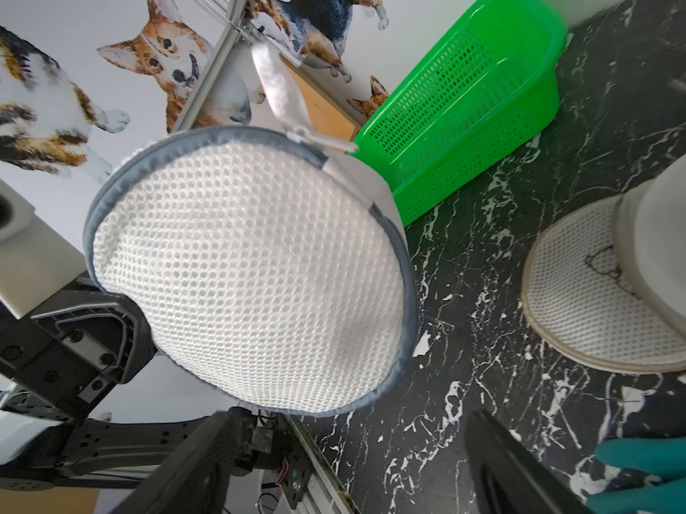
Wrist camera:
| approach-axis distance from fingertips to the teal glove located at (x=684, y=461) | 5 cm |
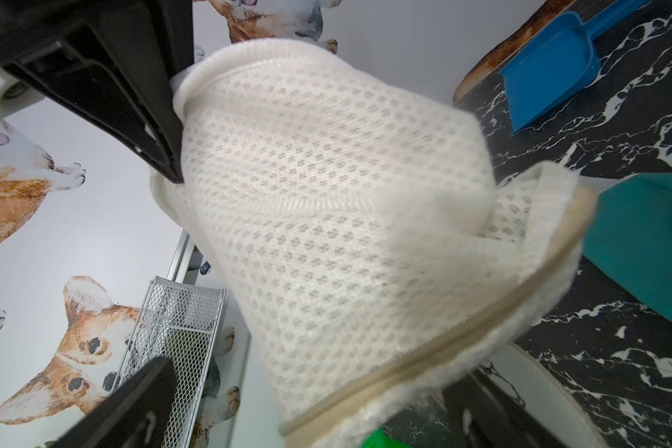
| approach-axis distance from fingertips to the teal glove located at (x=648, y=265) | 14 cm |
